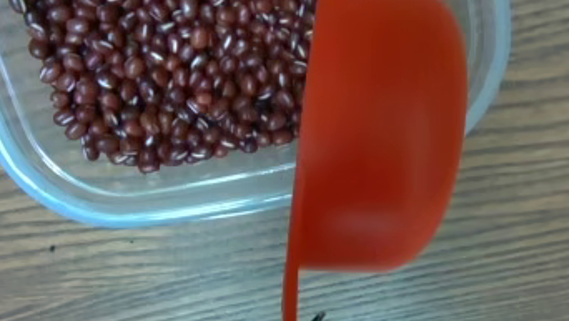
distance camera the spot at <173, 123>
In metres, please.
The range from the camera to the spot at <173, 123> is 0.190 m.
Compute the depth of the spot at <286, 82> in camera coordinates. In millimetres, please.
The depth of the spot at <286, 82> is 188 mm.
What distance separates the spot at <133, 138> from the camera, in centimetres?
The spot at <133, 138> appears at a camera distance of 18.9 cm.
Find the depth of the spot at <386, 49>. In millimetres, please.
The z-distance from the camera to the spot at <386, 49> is 97 mm.
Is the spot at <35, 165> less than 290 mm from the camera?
Yes
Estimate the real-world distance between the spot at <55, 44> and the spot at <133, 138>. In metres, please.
The vector from the spot at <55, 44> to the spot at <133, 138> has a length of 0.040 m.
